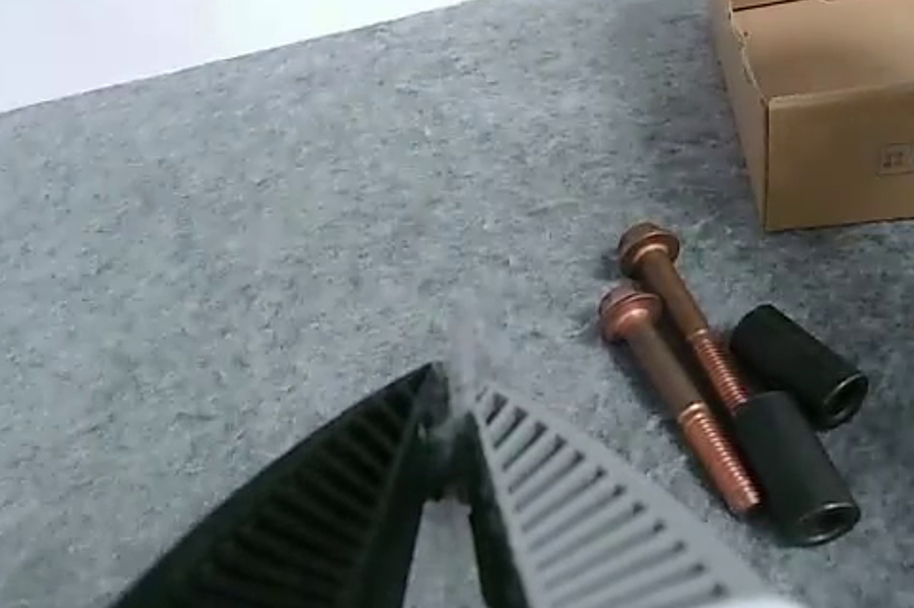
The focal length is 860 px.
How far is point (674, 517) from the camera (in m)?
0.093
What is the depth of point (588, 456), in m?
0.103
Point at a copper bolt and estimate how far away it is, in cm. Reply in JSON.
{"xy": [632, 309], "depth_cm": 24.6}
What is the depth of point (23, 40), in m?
0.435
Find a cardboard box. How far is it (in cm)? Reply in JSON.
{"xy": [890, 94], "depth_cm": 23.8}
